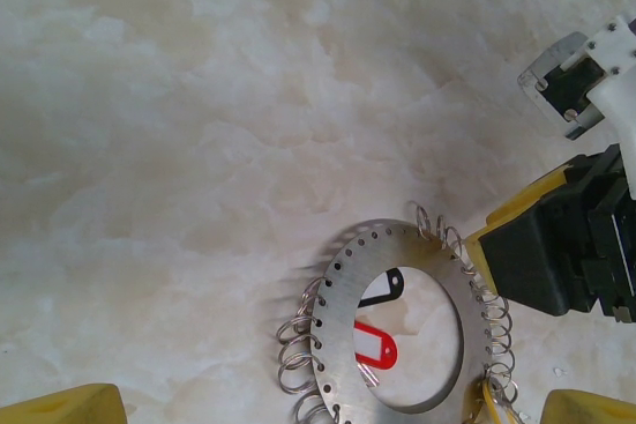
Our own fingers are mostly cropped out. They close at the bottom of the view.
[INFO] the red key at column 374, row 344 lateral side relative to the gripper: right
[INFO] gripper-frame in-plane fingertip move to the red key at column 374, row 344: 1.0 inches right, 3.8 inches down
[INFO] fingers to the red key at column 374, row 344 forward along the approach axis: 5.7 inches
